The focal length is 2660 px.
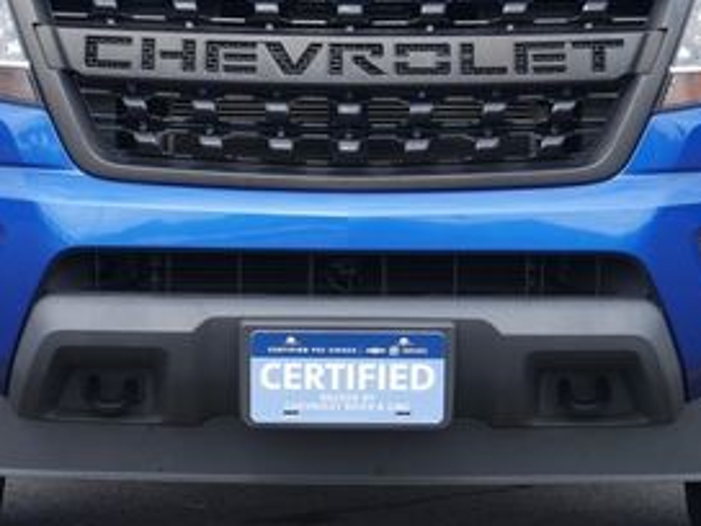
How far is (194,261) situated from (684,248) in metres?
0.90

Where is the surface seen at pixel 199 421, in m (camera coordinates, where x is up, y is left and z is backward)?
(-0.29, 0.28, -4.92)

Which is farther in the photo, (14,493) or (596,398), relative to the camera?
(14,493)

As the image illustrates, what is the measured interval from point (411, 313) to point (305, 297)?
0.20 m

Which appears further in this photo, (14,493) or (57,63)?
(14,493)

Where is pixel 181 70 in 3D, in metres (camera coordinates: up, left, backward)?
(0.35, 0.31, -4.89)

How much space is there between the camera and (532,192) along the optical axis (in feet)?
16.0

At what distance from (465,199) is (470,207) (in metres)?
0.03

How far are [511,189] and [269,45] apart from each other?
20.4 inches

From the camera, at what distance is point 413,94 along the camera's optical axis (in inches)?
193

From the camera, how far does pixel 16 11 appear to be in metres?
4.99

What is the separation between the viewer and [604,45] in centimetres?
494

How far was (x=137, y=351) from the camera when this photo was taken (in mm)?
4827

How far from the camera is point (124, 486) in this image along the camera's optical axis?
260 inches

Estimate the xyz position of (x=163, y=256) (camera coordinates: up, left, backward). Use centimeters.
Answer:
(1, 34, -490)

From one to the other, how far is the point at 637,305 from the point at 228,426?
0.80m

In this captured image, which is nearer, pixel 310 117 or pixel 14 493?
pixel 310 117

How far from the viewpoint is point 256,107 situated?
16.1 feet

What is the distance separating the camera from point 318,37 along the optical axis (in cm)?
489

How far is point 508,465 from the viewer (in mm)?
5013

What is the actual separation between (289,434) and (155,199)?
1.75 ft
